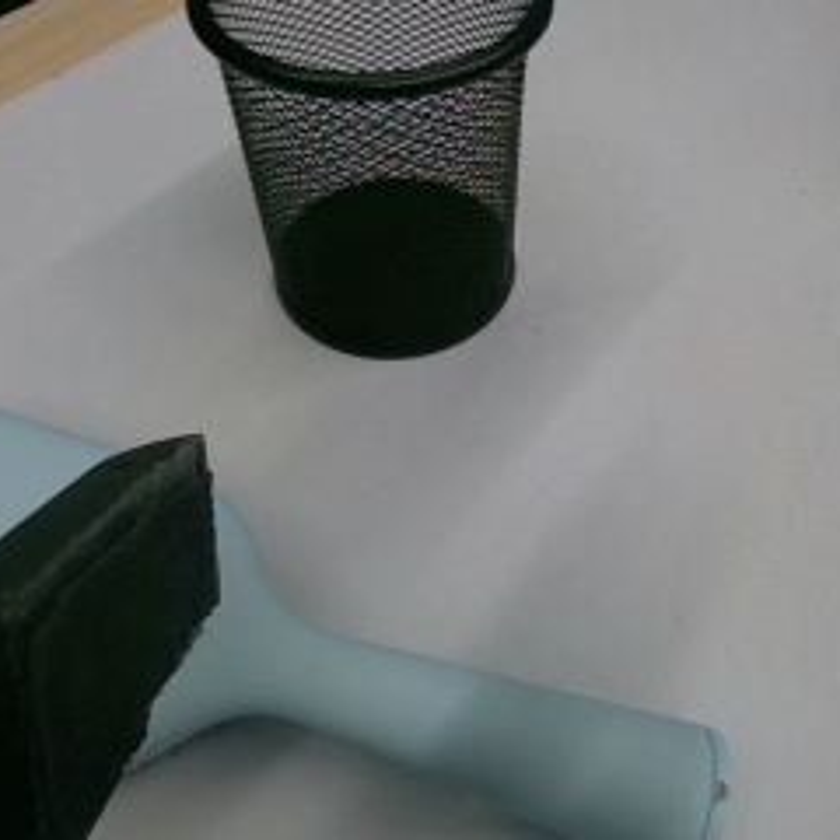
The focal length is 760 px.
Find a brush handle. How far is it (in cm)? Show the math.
Position in the image: (596, 768)
Edge pixels: (269, 689), (724, 803)
Size in the image = √((724 - 269)² + (803 - 689)²) = 469 px
Physical size ≈ 9.8 cm
Depth = focal length · physical size / size in the image = 760 · 9.8 / 469 = 15.9 cm
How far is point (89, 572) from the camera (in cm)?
6.8
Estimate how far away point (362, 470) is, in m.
0.224
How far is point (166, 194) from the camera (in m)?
0.286
